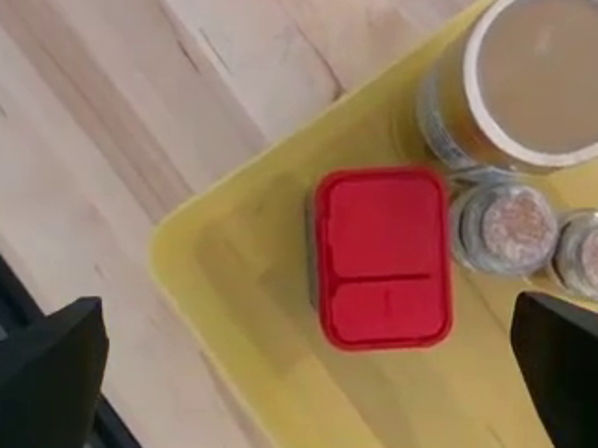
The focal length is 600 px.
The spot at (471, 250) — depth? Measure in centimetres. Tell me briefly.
Along the camera's viewing axis, the spot at (471, 250) is 25.4 cm out.
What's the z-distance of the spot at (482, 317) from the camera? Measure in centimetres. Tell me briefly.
The camera sees the spot at (482, 317) at a depth of 30.3 cm.
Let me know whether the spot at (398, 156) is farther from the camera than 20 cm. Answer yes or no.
yes
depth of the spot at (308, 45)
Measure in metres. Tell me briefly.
In this image, the depth of the spot at (308, 45) is roughly 0.299 m.
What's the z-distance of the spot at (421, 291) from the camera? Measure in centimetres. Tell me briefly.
From where the picture was taken, the spot at (421, 291) is about 21.7 cm away.
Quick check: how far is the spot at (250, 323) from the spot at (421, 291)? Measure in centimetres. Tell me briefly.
The 3D distance between the spot at (250, 323) and the spot at (421, 291) comes to 10.7 cm.
